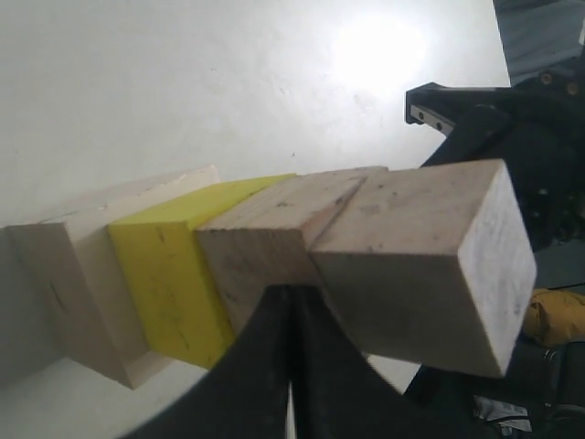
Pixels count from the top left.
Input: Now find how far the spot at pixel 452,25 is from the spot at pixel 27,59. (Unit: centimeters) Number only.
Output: 56.8
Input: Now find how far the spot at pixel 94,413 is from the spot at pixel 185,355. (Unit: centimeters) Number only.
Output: 12.4
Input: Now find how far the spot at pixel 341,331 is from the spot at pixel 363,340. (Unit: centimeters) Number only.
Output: 3.3
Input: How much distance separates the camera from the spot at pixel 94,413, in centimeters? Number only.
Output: 26.1
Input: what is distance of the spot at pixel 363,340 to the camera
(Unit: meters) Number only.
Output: 0.121
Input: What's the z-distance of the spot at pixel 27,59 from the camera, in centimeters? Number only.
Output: 24.7
